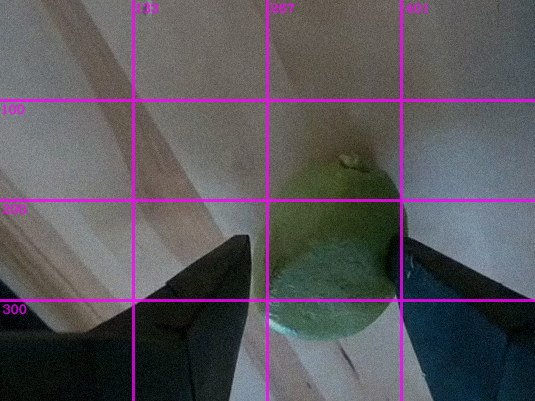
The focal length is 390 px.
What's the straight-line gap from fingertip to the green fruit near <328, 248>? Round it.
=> The Euclidean distance from the gripper fingertips to the green fruit near <328, 248> is 1cm.
